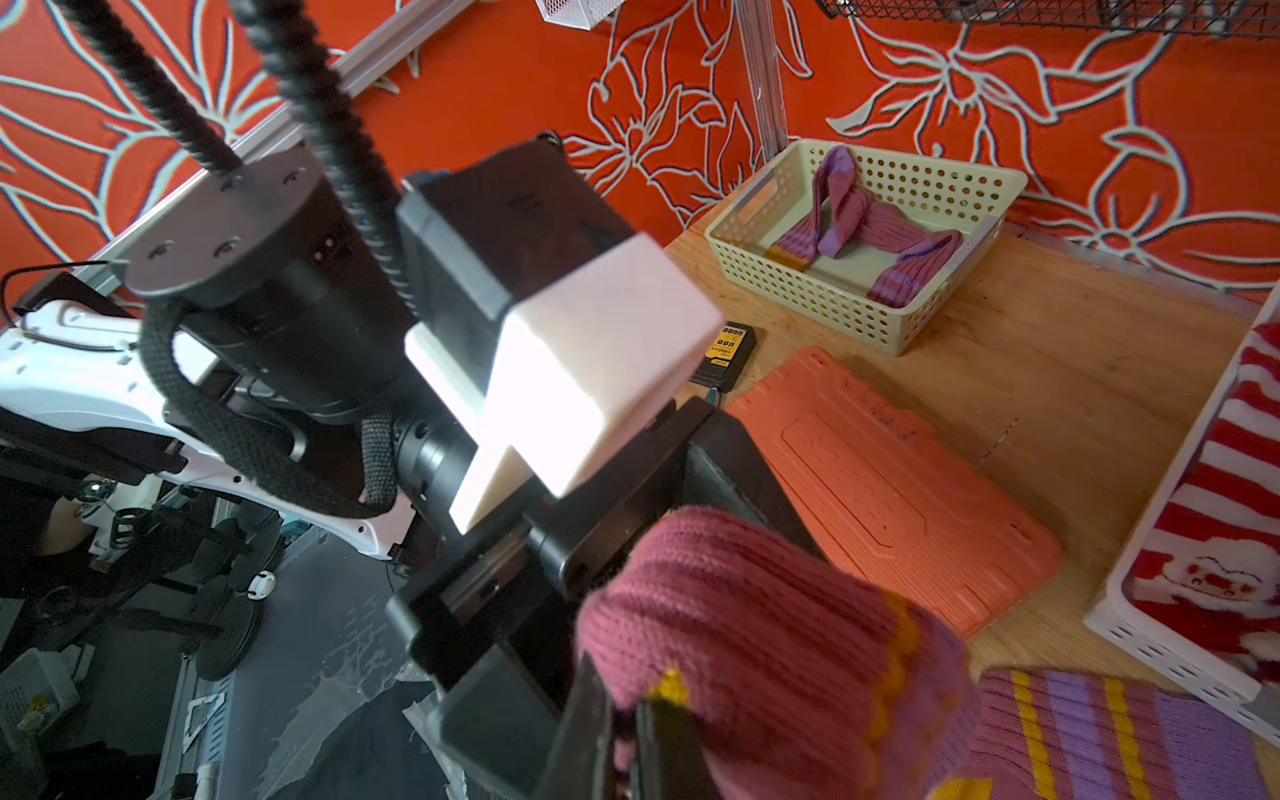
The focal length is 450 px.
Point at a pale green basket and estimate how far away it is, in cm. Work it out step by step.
Position in the image: (944, 193)
Endpoints: (814, 318), (891, 151)
Size in the image = √((891 - 814)² + (318 - 151)²) = 184 px
Physical size ≈ 23.4 cm
Depth = focal length × physical size / size in the image = 450 × 23.4 / 184 = 57.2 cm
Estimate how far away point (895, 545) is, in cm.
36.5
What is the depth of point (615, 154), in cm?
71.9
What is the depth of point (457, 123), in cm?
59.3
